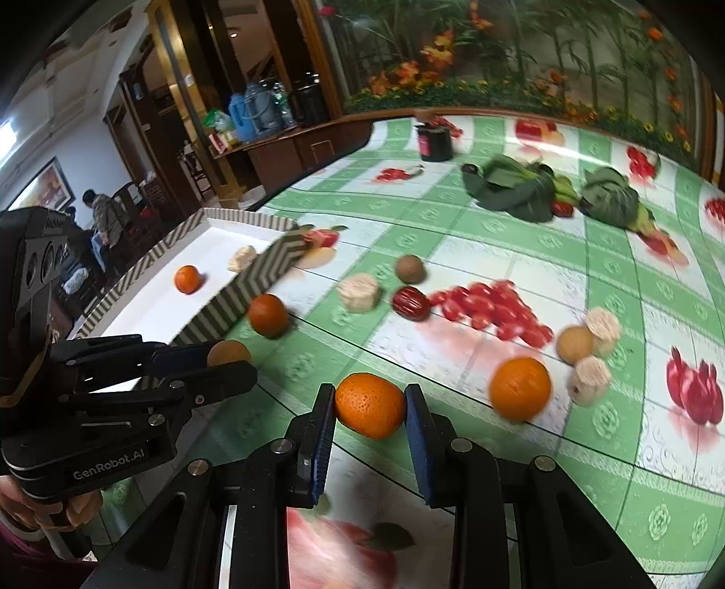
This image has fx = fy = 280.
Input: I need to know which of the spot at pixel <238, 195> and the spot at pixel <390, 364> is farther from the camera.
A) the spot at pixel <390, 364> B) the spot at pixel <238, 195>
Output: B) the spot at pixel <238, 195>
Input: I need to know which of the spot at pixel <391, 338> and the spot at pixel <442, 169> is farther from the camera.
A) the spot at pixel <442, 169> B) the spot at pixel <391, 338>
Output: A) the spot at pixel <442, 169>
Input: I need to know which of the spot at pixel <558, 268> and the spot at pixel <315, 465> is farther from the camera.
A) the spot at pixel <315, 465> B) the spot at pixel <558, 268>
Output: B) the spot at pixel <558, 268>
Input: Depth estimate for the spot at pixel <279, 224>, please.
A) 188 millimetres B) 270 millimetres
Output: B) 270 millimetres
Input: From the spot at pixel <558, 268>, how far is the spot at pixel <442, 169>?
A) 254 millimetres B) 1971 millimetres C) 996 millimetres D) 503 millimetres
Output: A) 254 millimetres
